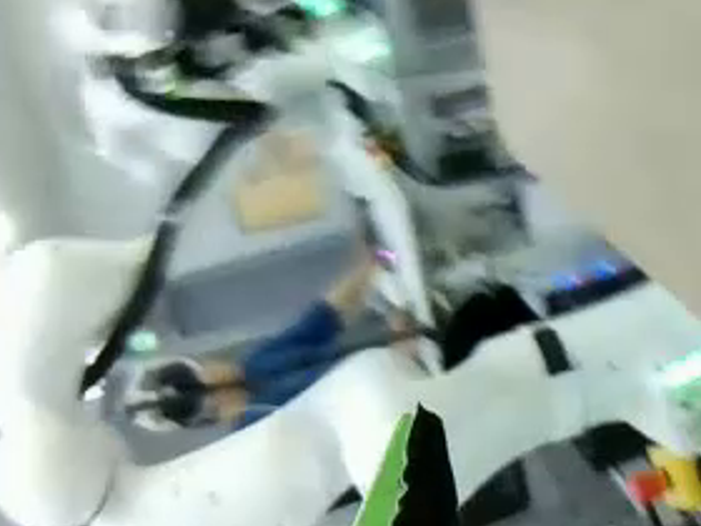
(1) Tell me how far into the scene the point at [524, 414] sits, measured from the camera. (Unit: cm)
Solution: 80 cm
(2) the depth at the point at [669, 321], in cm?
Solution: 83 cm
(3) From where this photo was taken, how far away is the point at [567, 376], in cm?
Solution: 80 cm
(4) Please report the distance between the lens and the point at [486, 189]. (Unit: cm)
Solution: 241 cm
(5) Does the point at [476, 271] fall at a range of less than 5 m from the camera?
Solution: yes
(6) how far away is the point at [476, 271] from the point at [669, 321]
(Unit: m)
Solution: 1.67 m
